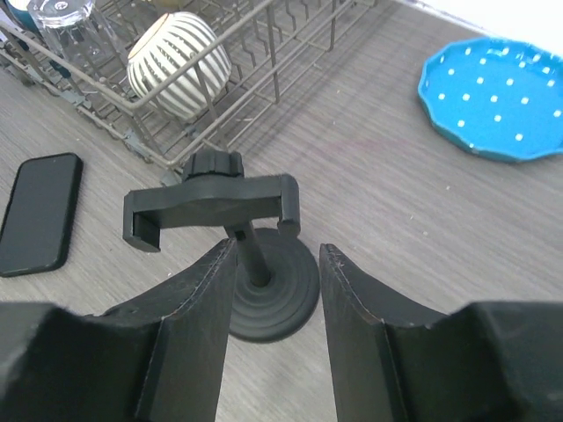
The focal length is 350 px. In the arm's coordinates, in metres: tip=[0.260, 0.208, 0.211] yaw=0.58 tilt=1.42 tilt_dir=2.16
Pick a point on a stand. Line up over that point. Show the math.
Stand: at (276, 289)
Spot straight below the gripper: (291, 339)
Offset right in the image ≈ -0.013 m
Offset up in the image ≈ 0.042 m
Image right, in the arm's axes = (cos(yaw), sin(yaw)) = (cos(0.58), sin(0.58)) = (0.836, 0.548)
Image up, in the arm's axes = (-sin(yaw), cos(yaw)) = (-0.548, 0.836)
Move = offset right · image right + offset up · image up = -0.013 · (0.836, 0.548) + 0.042 · (-0.548, 0.836) = (-0.034, 0.028) m
Goal = tip + move = (0.260, 0.208) + (-0.034, 0.028) = (0.226, 0.236) m
Distance to move = √((-0.034)² + 0.028²) = 0.044 m
Lined up before moving (within 0.02 m)? 0.044 ≥ 0.02, so no
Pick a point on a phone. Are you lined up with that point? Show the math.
Phone: at (38, 221)
Spot straight below the gripper: (291, 339)
Offset right in the image ≈ -0.279 m
Offset up in the image ≈ 0.120 m
Image right, in the arm's axes = (cos(yaw), sin(yaw)) = (cos(0.58), sin(0.58)) = (0.836, 0.548)
Image up, in the arm's axes = (-sin(yaw), cos(yaw)) = (-0.548, 0.836)
Move = offset right · image right + offset up · image up = -0.279 · (0.836, 0.548) + 0.120 · (-0.548, 0.836) = (-0.299, -0.053) m
Goal = tip + move = (0.260, 0.208) + (-0.299, -0.053) = (-0.039, 0.155) m
Distance to move = √((-0.299)² + (-0.053)²) = 0.304 m
Lined up (within 0.02 m)? 0.304 ≥ 0.02, so no
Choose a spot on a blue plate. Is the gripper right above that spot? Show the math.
Blue plate: at (491, 92)
Spot straight below the gripper: (291, 339)
Offset right in the image ≈ 0.251 m
Offset up in the image ≈ 0.285 m
Image right, in the arm's axes = (cos(yaw), sin(yaw)) = (cos(0.58), sin(0.58)) = (0.836, 0.548)
Image up, in the arm's axes = (-sin(yaw), cos(yaw)) = (-0.548, 0.836)
Move = offset right · image right + offset up · image up = 0.251 · (0.836, 0.548) + 0.285 · (-0.548, 0.836) = (0.054, 0.376) m
Goal = tip + move = (0.260, 0.208) + (0.054, 0.376) = (0.314, 0.584) m
Distance to move = √(0.054² + 0.376²) = 0.380 m
Lined up (within 0.02 m)? 0.380 ≥ 0.02, so no
